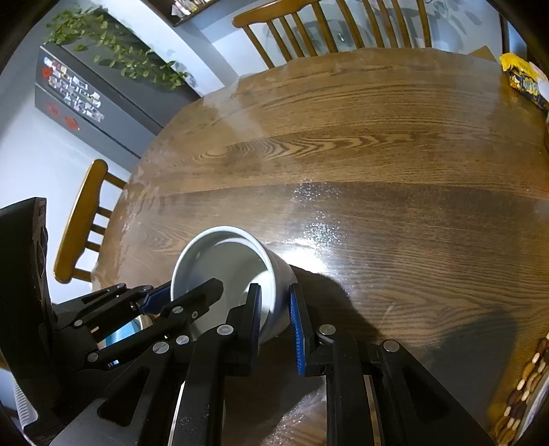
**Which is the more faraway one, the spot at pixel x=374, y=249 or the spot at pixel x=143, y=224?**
The spot at pixel x=143, y=224 is farther.

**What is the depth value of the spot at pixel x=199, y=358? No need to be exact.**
Approximately 6 cm.

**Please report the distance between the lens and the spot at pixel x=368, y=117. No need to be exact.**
That's 20 cm.

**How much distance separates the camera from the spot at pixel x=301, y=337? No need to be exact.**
The camera is 8 cm from the spot at pixel x=301, y=337.

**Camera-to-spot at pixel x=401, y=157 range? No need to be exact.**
That's 17 cm.

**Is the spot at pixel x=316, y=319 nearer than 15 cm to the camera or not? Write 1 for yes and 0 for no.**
1

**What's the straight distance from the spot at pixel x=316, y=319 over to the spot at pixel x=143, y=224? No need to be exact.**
Best guess: 39 cm.

